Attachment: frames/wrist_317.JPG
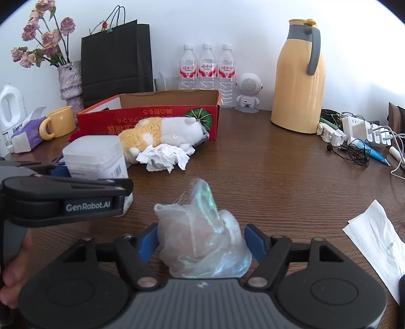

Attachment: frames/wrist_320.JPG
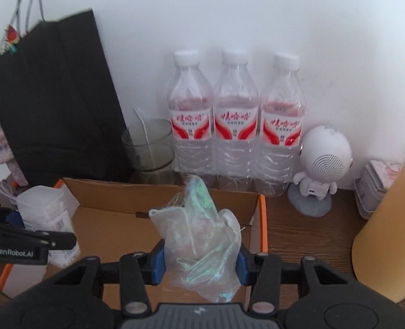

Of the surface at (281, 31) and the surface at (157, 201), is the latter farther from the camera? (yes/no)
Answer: yes
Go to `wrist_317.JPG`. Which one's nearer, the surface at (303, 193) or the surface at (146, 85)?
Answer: That's the surface at (303, 193).
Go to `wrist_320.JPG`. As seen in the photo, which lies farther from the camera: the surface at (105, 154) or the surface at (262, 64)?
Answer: The surface at (105, 154) is the farther one.
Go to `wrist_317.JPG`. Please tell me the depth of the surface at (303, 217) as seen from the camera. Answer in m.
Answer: About 0.199m from the camera.
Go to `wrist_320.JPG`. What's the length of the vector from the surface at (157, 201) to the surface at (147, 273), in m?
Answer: roughly 0.222m
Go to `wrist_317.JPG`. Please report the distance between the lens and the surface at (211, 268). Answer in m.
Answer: Somewhere near 0.101m.
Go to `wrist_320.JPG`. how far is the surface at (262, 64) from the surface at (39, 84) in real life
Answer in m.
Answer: approx 0.309m
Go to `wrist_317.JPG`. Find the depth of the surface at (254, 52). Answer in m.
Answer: Looks like 0.513m.
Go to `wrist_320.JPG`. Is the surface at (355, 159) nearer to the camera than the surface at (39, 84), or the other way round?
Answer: The surface at (39, 84) is in front.
